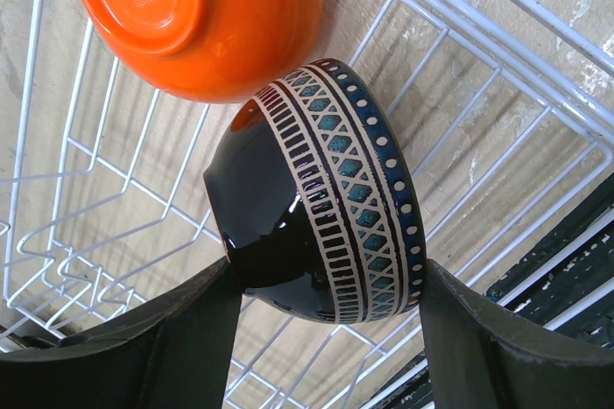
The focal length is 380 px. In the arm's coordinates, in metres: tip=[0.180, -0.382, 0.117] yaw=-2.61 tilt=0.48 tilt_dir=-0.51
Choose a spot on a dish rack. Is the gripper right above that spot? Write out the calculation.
Dish rack: pixel (81, 282)
Where the gripper would land: (332, 262)
Offset right in the picture ≈ -0.291 m
Offset up in the picture ≈ -0.144 m
Picture right, in the arm's axes = (cos(yaw), sin(yaw)) = (cos(-2.61), sin(-2.61)) = (-0.862, -0.507)
Picture up, in the arm's axes = (-sin(yaw), cos(yaw)) = (0.507, -0.862)
Move = offset right × picture right + offset up × picture up = -0.291 × (-0.862, -0.507) + (-0.144) × (0.507, -0.862) = (0.178, 0.272) m
Goal = tip + move = (0.180, -0.382) + (0.178, 0.272) = (0.358, -0.110) m
Distance to move = √(0.178² + 0.272²) = 0.325 m
Lined up (within 0.02 m)? 0.325 ≥ 0.02, so no
